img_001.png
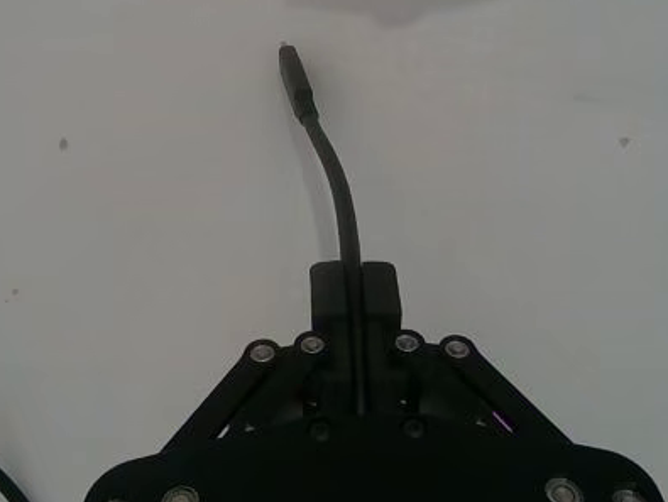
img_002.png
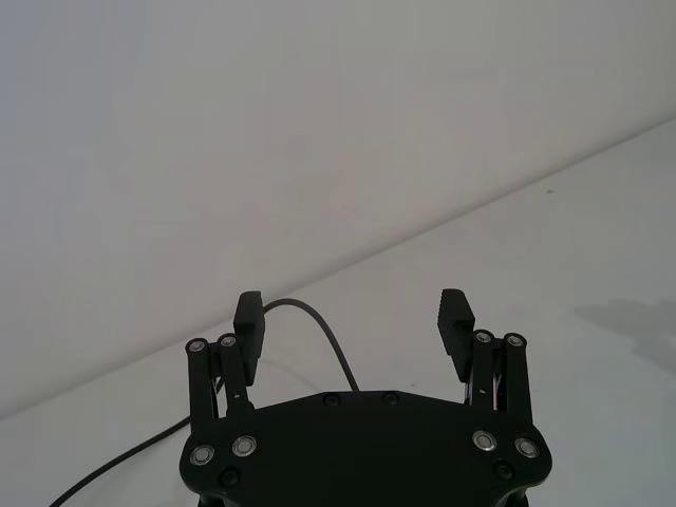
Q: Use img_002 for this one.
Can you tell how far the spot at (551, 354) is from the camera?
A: 328mm
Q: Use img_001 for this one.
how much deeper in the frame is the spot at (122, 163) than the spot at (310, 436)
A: 123mm
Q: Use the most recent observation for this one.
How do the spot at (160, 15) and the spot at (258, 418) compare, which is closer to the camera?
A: The spot at (258, 418)
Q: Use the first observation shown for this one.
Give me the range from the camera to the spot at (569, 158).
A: 190mm
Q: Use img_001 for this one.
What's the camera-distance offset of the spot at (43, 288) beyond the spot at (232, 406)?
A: 89mm
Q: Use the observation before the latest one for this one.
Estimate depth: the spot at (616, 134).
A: 189mm
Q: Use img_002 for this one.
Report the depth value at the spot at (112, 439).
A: 347mm
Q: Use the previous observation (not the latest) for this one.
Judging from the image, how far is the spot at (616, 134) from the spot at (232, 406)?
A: 131mm
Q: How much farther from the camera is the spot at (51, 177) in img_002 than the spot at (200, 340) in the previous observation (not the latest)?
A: 114mm
